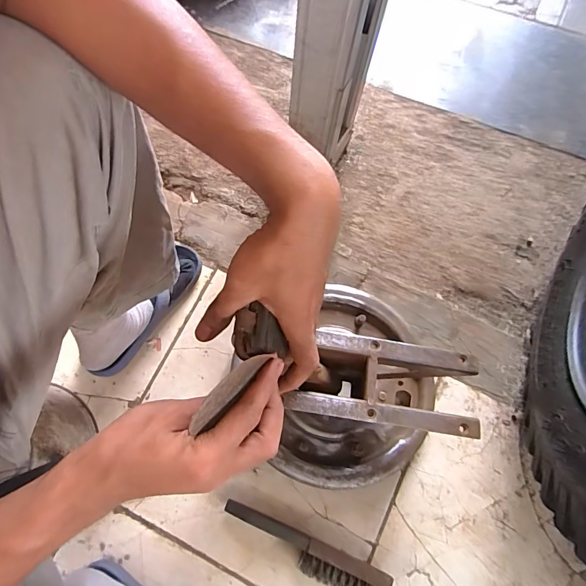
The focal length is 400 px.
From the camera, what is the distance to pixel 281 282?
261 mm

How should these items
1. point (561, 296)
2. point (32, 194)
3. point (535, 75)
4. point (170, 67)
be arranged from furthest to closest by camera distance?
point (535, 75), point (561, 296), point (32, 194), point (170, 67)

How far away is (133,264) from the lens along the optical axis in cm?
44.4

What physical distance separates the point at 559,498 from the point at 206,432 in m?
0.426

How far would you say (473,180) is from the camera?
2.660 ft

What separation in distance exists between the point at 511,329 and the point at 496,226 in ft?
0.616

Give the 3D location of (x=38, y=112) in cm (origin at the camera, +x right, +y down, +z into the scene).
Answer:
(-15.7, -10.9, 23.5)

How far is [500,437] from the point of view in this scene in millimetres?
635

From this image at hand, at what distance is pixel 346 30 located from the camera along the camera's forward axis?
509 mm

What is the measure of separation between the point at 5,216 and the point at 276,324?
0.200 m

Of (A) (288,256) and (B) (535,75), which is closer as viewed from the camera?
(A) (288,256)

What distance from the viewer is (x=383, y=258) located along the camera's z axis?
739mm

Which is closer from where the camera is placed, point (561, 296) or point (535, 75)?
point (561, 296)

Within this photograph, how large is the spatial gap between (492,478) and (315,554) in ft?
0.937

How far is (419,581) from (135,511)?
40.9 cm

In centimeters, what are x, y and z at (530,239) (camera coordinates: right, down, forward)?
(40.5, -8.6, 77.8)

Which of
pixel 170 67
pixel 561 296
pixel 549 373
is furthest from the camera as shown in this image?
pixel 561 296

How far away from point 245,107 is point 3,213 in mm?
177

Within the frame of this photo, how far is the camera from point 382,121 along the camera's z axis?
84.3 centimetres

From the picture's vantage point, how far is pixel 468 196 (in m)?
0.796

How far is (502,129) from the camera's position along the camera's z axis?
0.858m

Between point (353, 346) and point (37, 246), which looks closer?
point (37, 246)

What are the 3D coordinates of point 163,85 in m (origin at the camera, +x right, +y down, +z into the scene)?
(-0.077, -0.119, 0.236)
